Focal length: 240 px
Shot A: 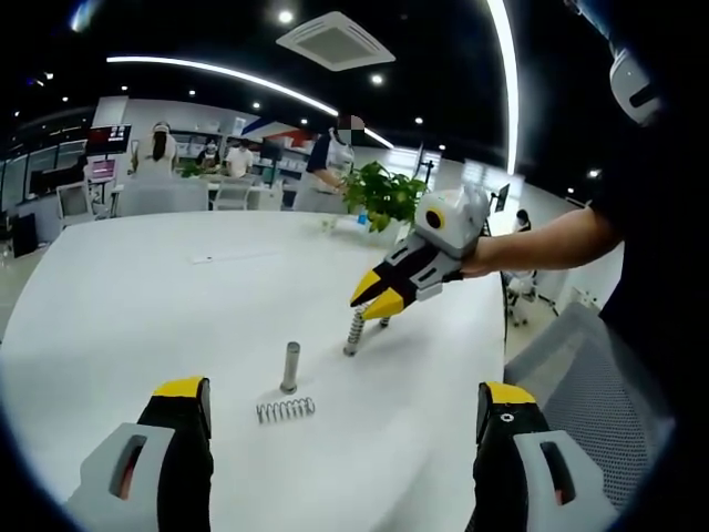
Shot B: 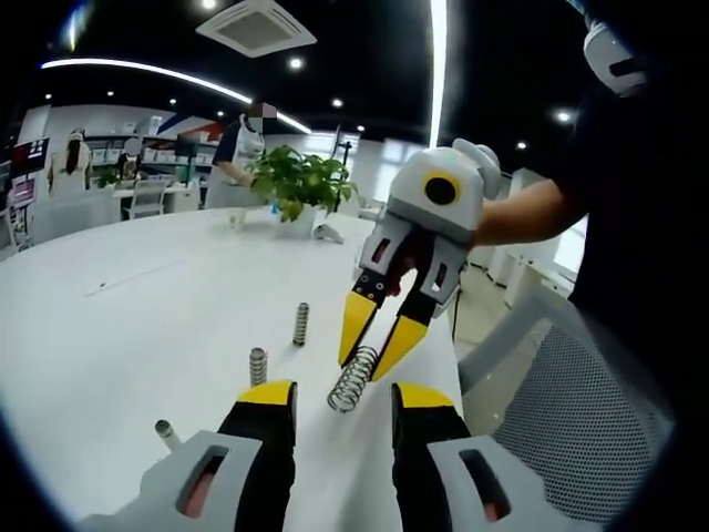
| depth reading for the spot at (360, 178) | 4791mm |
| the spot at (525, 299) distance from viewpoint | 250mm |
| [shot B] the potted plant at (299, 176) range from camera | 722mm |
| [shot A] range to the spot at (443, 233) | 247mm |
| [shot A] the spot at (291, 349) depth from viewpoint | 187mm |
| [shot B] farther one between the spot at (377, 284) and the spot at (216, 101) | The spot at (216, 101) |
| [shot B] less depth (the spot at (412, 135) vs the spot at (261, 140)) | The spot at (261, 140) |
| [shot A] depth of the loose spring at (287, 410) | 181mm |
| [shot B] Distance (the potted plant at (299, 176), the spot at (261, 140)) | 850mm |
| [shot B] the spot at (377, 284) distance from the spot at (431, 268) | 45mm |
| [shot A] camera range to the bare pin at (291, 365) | 193mm |
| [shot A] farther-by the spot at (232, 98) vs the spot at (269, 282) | 2921mm |
